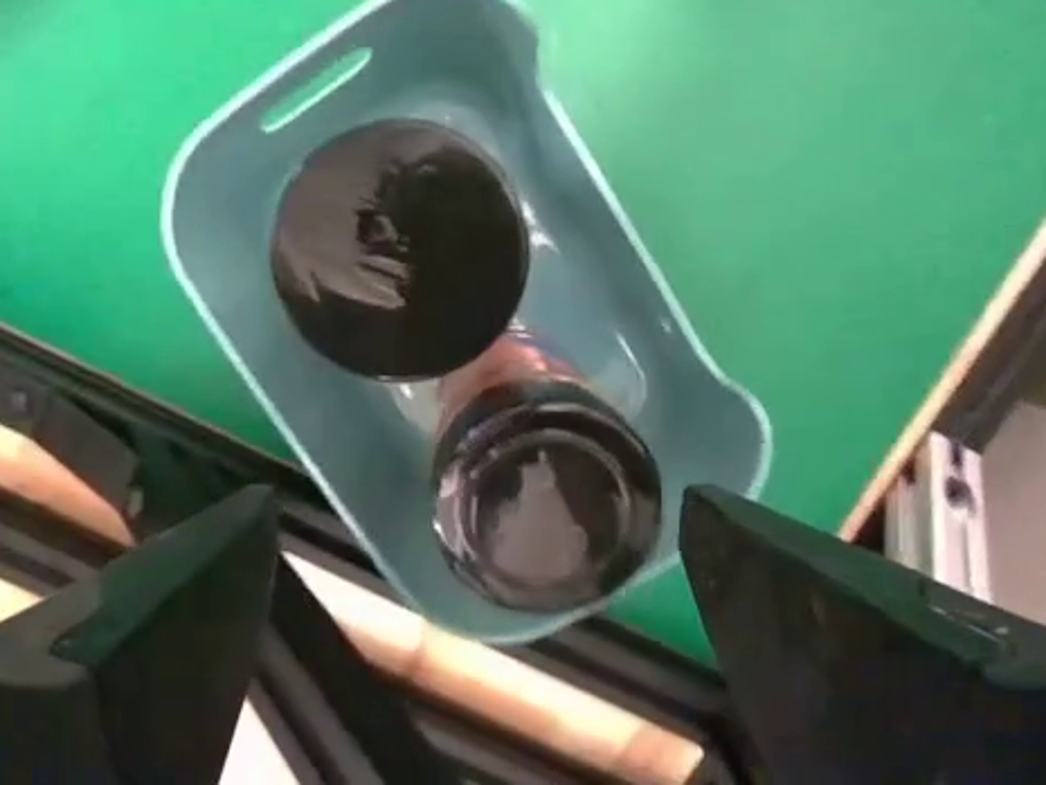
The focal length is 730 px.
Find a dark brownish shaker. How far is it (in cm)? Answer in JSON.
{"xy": [547, 471], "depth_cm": 13.9}
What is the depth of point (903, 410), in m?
0.243
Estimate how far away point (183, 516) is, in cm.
20.2
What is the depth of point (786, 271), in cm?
23.5
